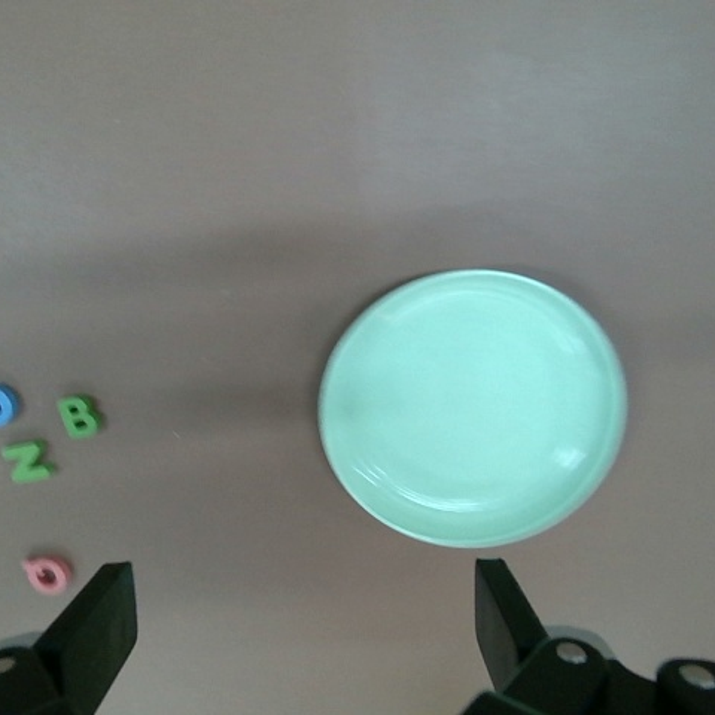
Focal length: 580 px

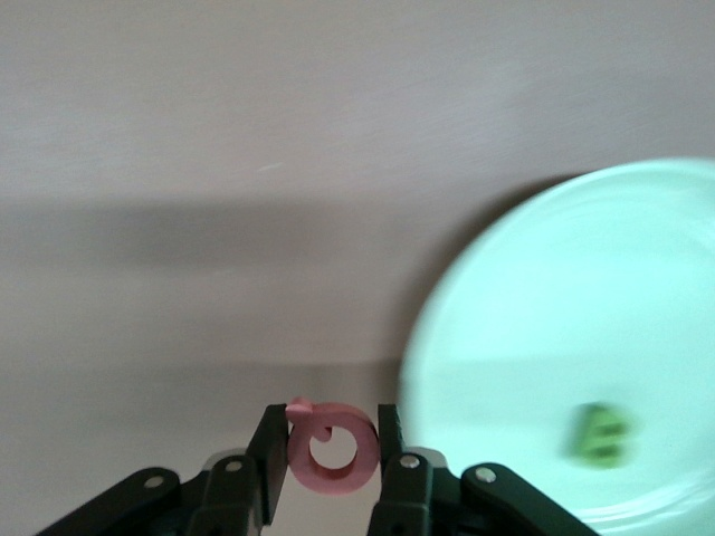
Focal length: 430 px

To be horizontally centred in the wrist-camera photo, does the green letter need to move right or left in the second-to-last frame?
right
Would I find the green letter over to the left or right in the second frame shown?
right
